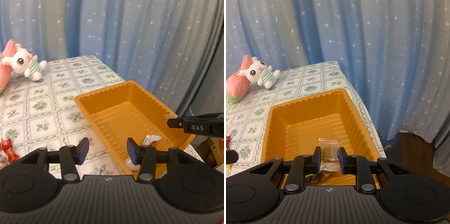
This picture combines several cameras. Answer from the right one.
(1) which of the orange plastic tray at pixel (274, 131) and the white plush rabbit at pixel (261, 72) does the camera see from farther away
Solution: the white plush rabbit
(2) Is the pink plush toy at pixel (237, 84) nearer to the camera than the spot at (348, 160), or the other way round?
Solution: the spot at (348, 160)
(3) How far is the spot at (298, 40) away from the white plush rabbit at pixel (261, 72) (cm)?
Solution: roughly 26.8 centimetres
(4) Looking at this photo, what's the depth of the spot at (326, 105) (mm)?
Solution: roughly 360 millimetres
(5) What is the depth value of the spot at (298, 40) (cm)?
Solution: roughly 60.6 centimetres
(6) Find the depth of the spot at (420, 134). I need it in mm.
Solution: roughly 1088 millimetres
